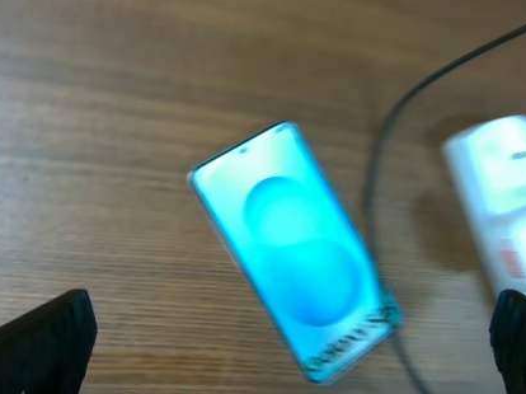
### narrower than 0.04 m, the phone?
No.

### Give me the longest visible dimension of the phone. (Unit: meters)
0.149 m.

